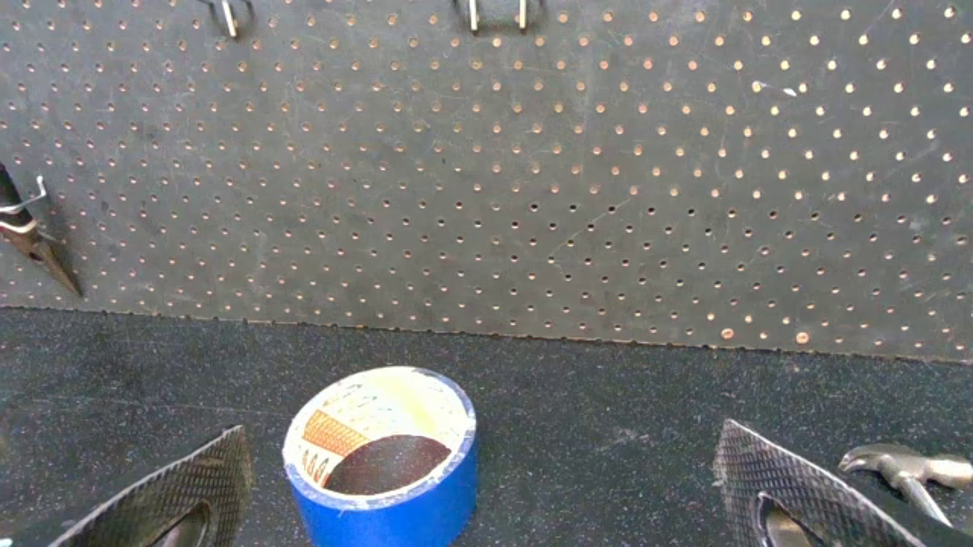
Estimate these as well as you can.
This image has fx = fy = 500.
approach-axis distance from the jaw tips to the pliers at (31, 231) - 265 millimetres
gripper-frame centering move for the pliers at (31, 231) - 346 millimetres to the left, 72 millimetres down
